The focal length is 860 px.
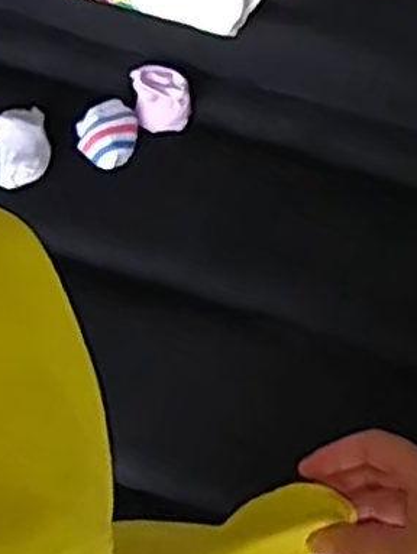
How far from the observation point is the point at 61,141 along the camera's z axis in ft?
3.641

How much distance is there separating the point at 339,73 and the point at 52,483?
79.8 centimetres

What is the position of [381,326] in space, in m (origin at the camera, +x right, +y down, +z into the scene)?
(0.217, 0.061, 1.059)

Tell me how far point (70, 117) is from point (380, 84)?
0.417 meters

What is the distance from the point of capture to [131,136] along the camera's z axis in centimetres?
109.2

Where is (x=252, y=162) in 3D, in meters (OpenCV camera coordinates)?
(0.058, -0.148, 1.104)

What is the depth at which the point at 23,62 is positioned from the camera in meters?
1.203

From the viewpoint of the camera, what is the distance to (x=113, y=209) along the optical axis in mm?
1121

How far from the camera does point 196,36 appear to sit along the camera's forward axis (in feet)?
3.412

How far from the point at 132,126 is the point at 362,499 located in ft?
2.275

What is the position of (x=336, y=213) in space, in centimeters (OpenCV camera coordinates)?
(16.4, -8.2, 108.3)

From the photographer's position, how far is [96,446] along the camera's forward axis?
0.234 meters

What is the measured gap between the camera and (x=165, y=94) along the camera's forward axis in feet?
3.514

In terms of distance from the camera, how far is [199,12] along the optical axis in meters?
0.920

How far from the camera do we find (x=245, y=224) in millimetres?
1110
